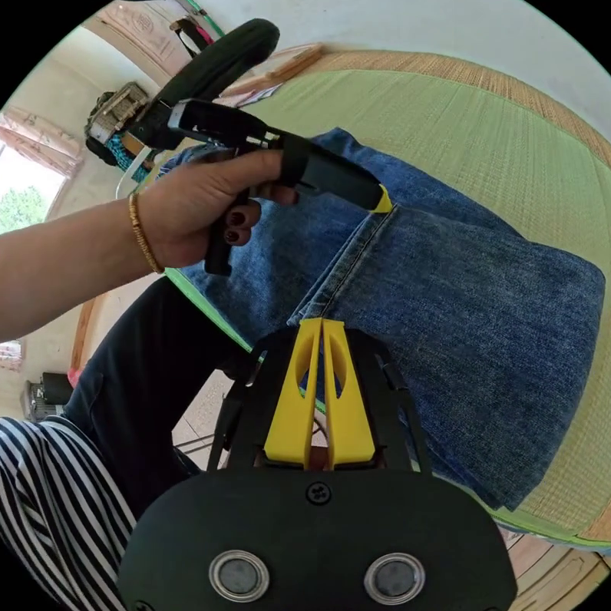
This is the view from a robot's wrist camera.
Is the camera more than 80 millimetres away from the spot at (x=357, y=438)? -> No
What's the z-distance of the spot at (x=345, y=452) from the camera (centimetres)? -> ~5.7 centimetres
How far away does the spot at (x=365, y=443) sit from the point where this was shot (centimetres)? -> ~5.9 centimetres
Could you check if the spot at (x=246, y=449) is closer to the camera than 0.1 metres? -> Yes
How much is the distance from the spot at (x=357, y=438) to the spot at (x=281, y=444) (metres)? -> ~0.025 metres
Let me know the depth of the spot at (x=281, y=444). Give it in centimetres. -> ~5.9 centimetres
